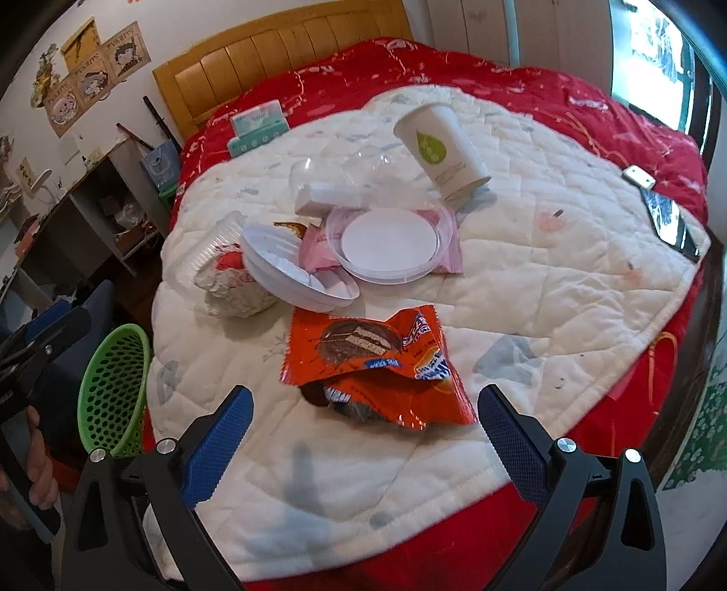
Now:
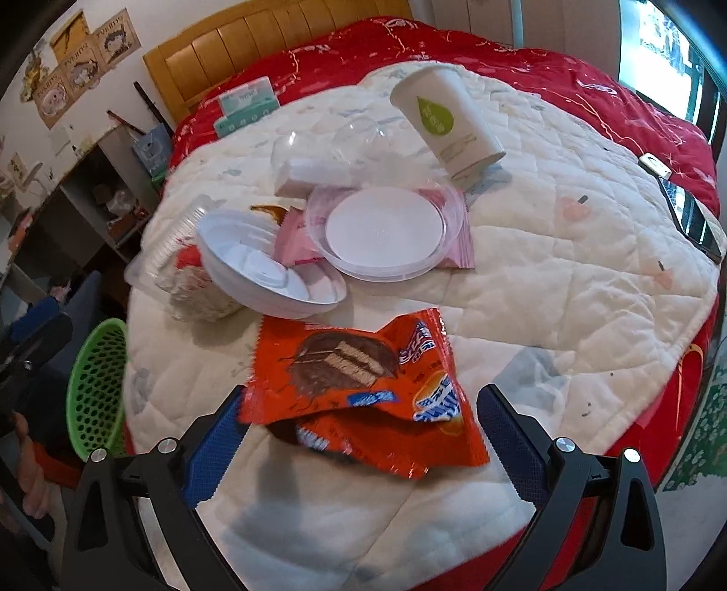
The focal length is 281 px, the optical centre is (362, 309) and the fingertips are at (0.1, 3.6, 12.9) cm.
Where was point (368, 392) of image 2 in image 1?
[380, 359]
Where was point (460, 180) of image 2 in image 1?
[452, 201]
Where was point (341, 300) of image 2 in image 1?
[355, 298]
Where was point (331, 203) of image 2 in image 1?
[345, 221]
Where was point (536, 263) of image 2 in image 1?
[514, 267]
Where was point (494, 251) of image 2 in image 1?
[479, 258]
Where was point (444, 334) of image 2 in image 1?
[438, 323]
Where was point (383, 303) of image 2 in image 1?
[388, 302]
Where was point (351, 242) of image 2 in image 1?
[361, 252]
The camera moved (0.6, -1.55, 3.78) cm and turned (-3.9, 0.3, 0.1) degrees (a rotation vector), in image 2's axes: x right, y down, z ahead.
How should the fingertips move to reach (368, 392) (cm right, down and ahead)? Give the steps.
Same point in image 1: (380, 359)
Lens distortion: small
With the camera's turn undone = (380, 359) rotated by (3.9, -0.3, -0.1) degrees = (378, 339)
Disparity in y = 339 - 392 = -53 px
Pixels from centre = 339 - 309 = 30 px
Depth = (focal length · move down - pixels from centre · move ahead) / disparity = (281 · (-1.55) - 30 · 3.78) / (-53) = (-435.55 - 113.4) / (-53) = -548.95 / (-53) = 10.4 cm
Right of the camera = (x - centre x) · depth / focal length = (368 - 362) · 10.4 / 281 = 0.2 cm
Down from the camera = (y - centre y) · depth / focal length = (392 - 309) · 10.4 / 281 = 3.1 cm
Offset = (right, down, depth) - fingertips = (0.2, 3.1, 10.4) - (0.1, 3.6, 12.9) = (0.1, -0.5, -2.5) cm
Between the fingers? maybe
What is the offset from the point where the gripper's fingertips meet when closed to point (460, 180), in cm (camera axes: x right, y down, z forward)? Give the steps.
Same point in image 1: (452, 201)
Lens distortion: too large to triangulate
Depth ≈ 19.1 cm
Right of the camera ≈ 7.5 cm
Down from the camera ≈ -9.9 cm
Offset = (right, down, depth) - fingertips = (7.5, -9.9, 19.1) - (0.1, 3.6, 12.9) = (7.4, -13.5, 6.2) cm
Between the fingers? no
